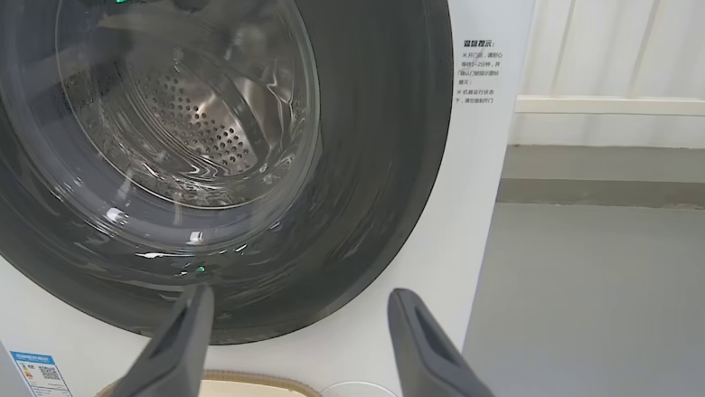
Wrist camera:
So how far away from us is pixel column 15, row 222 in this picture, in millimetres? It's 391 mm away.
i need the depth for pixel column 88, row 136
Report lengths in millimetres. The camera is 436 mm from pixel column 88, row 136.
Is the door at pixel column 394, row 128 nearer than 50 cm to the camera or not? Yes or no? Yes
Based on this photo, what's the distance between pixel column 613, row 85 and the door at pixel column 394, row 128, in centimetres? They're about 111.5 cm apart.
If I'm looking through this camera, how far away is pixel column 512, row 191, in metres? Estimated at 1.198 m.
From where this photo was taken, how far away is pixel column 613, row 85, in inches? It's roughly 48.3 in from the lens.
